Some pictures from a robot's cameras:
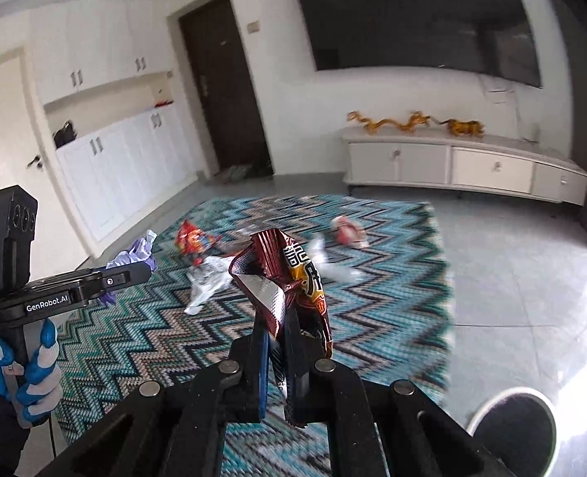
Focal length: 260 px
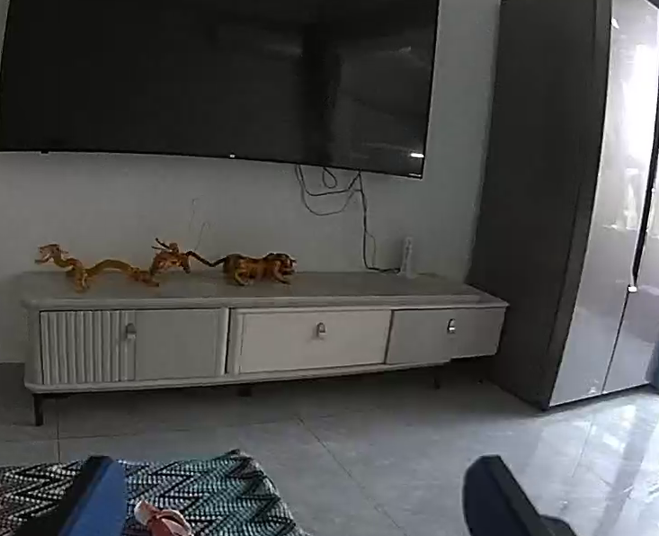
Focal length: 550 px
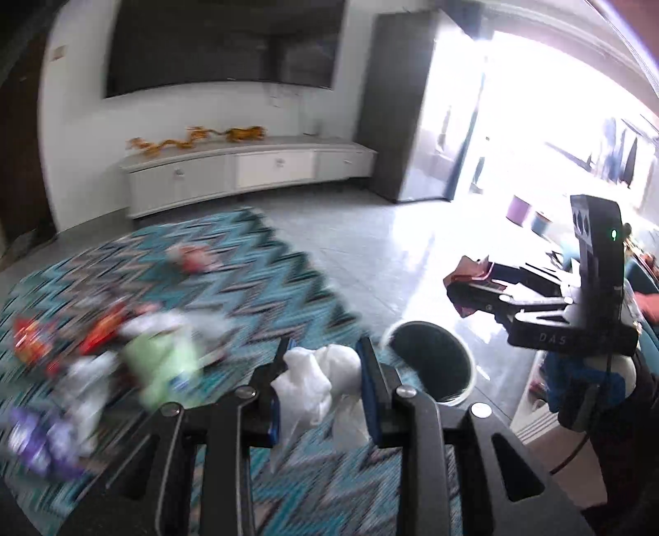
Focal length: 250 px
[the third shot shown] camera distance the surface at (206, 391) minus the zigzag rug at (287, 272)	-137 millimetres
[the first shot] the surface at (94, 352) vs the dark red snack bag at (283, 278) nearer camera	the dark red snack bag at (283, 278)
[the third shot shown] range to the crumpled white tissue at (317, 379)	89 millimetres
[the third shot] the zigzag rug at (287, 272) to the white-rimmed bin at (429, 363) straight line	517 millimetres
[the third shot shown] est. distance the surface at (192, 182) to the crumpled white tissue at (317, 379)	1415 millimetres
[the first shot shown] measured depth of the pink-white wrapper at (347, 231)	367 millimetres
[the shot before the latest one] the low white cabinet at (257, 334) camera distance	1749 millimetres
